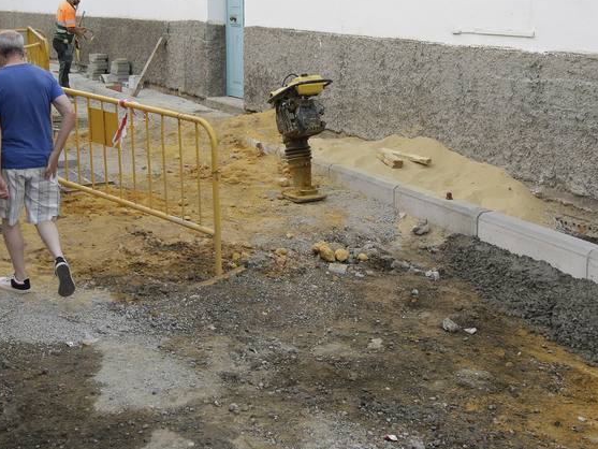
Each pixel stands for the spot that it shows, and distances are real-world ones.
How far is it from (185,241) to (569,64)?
3.44 m

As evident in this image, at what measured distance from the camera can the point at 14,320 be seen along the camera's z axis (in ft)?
18.2

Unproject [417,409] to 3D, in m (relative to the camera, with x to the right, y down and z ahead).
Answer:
(0.61, 0.94, 4.60)

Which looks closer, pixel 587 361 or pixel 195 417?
pixel 195 417

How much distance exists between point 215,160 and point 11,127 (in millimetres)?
1395

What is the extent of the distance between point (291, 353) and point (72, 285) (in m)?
1.65

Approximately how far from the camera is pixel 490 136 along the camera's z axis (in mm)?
7941

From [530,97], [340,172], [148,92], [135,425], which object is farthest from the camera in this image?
[148,92]

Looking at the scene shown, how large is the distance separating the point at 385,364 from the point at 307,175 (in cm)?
352

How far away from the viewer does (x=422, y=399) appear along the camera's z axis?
4.73 m

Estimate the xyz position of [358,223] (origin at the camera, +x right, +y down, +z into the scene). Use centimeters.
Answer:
(52, -1, 771)

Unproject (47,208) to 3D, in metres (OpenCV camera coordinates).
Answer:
(-1.69, -0.11, 5.85)

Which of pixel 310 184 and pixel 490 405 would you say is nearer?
pixel 490 405

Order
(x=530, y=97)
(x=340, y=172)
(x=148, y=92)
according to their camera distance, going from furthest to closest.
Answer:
1. (x=148, y=92)
2. (x=340, y=172)
3. (x=530, y=97)

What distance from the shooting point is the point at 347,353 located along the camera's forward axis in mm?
5240

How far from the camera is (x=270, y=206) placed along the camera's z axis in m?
8.22

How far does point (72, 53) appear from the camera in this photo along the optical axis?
51.5 feet

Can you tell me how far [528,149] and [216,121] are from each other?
5.70 m

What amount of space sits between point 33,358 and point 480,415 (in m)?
2.50

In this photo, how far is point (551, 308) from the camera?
233 inches

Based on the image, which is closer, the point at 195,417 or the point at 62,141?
the point at 195,417

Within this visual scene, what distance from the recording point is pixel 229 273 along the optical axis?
6.48 metres

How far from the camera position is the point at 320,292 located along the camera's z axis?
619 centimetres
